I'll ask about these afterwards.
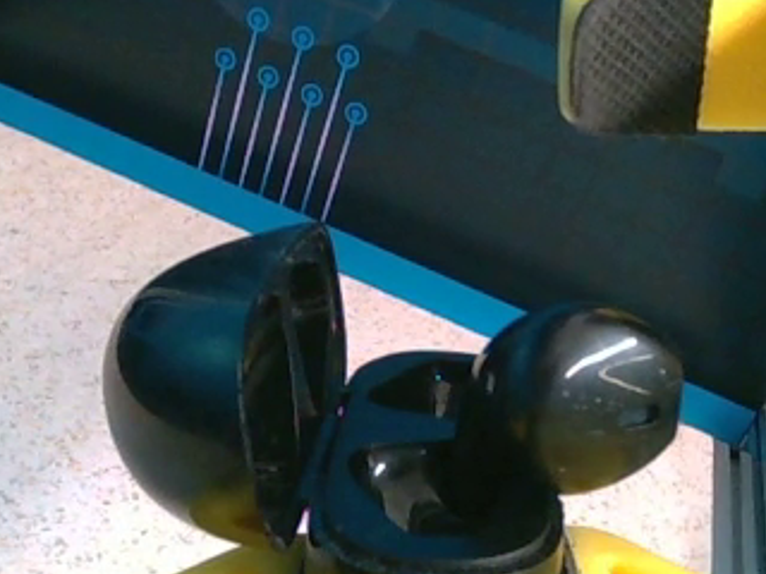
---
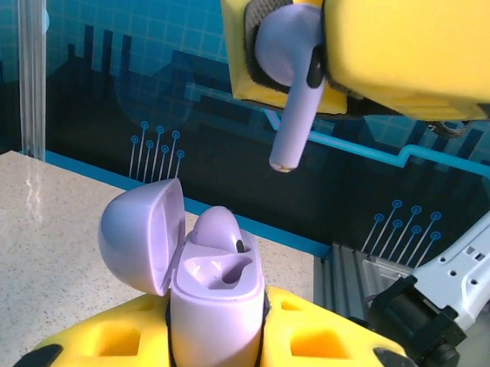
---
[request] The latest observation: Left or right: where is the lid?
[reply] left
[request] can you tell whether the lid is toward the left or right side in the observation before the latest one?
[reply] left
